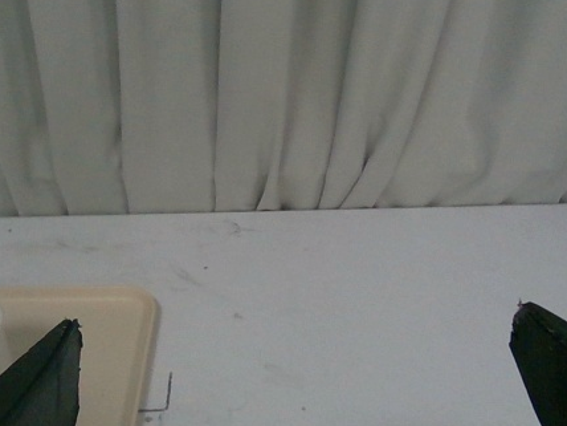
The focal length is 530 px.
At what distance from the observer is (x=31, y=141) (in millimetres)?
530

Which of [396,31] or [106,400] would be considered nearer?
[106,400]

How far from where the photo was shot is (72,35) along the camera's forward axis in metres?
0.455

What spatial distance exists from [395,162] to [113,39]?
0.318m

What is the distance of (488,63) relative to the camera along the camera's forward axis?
21.35 inches

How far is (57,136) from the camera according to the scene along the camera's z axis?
1.704 ft

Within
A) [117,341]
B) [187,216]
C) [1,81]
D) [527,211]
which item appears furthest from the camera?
[527,211]

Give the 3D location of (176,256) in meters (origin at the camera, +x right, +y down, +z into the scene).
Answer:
(-0.112, 0.046, 0.546)

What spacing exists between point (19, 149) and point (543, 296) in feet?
1.779

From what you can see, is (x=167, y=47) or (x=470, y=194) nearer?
(x=167, y=47)

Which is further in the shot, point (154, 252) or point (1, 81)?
point (154, 252)

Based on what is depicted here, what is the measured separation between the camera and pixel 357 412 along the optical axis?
1.305 ft

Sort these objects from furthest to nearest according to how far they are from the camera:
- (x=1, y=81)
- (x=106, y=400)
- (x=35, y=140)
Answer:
1. (x=35, y=140)
2. (x=1, y=81)
3. (x=106, y=400)

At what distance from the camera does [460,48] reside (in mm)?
520

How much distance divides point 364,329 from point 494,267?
17.4 centimetres

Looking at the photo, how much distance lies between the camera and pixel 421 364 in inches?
17.40

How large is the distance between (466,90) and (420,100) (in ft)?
0.156

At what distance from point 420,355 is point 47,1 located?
0.437m

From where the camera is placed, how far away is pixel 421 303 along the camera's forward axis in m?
0.506

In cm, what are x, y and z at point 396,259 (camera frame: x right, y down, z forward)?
(11.6, 4.8, 56.2)

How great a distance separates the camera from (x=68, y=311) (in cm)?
46.5

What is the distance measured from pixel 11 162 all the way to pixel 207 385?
12.65 inches

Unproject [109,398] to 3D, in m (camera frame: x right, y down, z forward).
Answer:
(-0.131, 0.140, 0.387)
